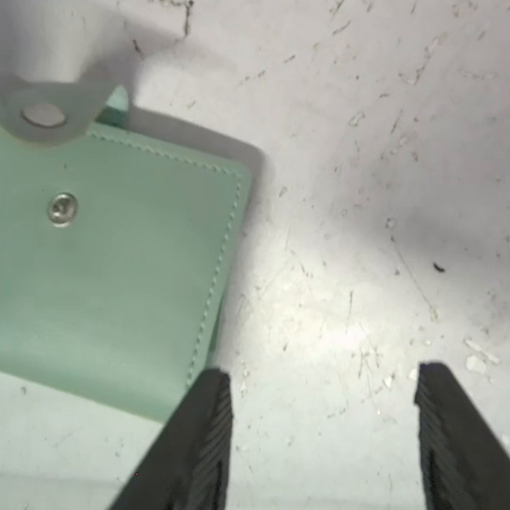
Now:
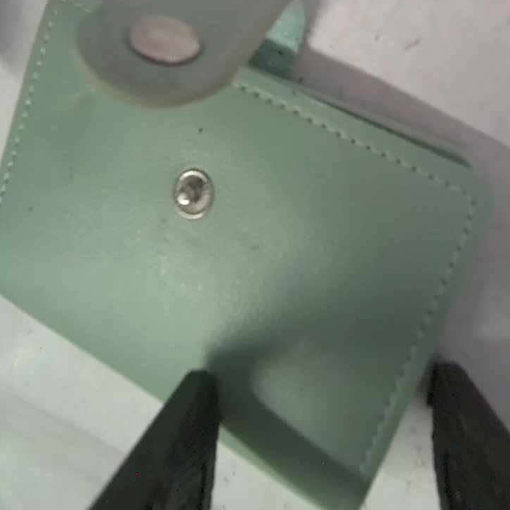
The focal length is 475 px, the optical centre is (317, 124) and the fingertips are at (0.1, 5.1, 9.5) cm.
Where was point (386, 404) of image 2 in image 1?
[203, 319]
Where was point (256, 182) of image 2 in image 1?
[106, 193]
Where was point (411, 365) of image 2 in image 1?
[215, 289]
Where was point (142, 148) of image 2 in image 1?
[22, 187]
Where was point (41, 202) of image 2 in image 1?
out of view
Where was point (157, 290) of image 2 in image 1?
[35, 281]
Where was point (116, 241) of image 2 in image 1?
[2, 254]
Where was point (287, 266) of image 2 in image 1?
[129, 243]
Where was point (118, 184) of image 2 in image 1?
[3, 216]
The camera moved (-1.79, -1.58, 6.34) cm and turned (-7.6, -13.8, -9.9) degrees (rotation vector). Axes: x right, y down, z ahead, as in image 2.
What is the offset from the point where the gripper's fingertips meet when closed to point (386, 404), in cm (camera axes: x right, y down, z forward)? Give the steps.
In image 1: (203, 319)
Lens distortion: small
Without the rotation = (203, 319) rotated by (7.6, 13.8, 9.9) degrees = (297, 233)
Disparity in y = 233 − 404 = -171 px
Pixels from centre = 233 − 124 = 109 px
Depth = (focal length × move down − pixels from centre × move ahead) / disparity = (475 × (-1.58) − 109 × 6.34) / (-171) = (-750.5 − 691.06) / (-171) = -1441.56 / (-171) = 8.4 cm
Right of the camera ≈ 1.2 cm
Down from the camera ≈ 4.6 cm
Offset = (right, down, depth) − fingertips = (1.2, 4.6, 8.4) − (0.1, 5.1, 9.5) = (1.1, -0.5, -1.1) cm
Would closing now pinch that exact spot? yes
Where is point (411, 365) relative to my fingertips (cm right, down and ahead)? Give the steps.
In image 1: (215, 289)
Lens distortion: small
Without the rotation = (215, 289) rotated by (7.6, 13.8, 9.9) degrees = (312, 209)
Disparity in y = 209 − 365 = -156 px
Pixels from centre = 209 − 124 = 85 px
Depth = (focal length × move down − pixels from centre × move ahead) / disparity = (475 × (-1.58) − 85 × 6.34) / (-156) = (-750.5 − 538.9) / (-156) = -1289.4 / (-156) = 8.3 cm
Right of the camera ≈ 1.6 cm
Down from the camera ≈ 3.9 cm
Offset = (right, down, depth) − fingertips = (1.6, 3.9, 8.3) − (0.1, 5.1, 9.5) = (1.5, -1.2, -1.2) cm
Would closing now pinch that exact spot? maybe
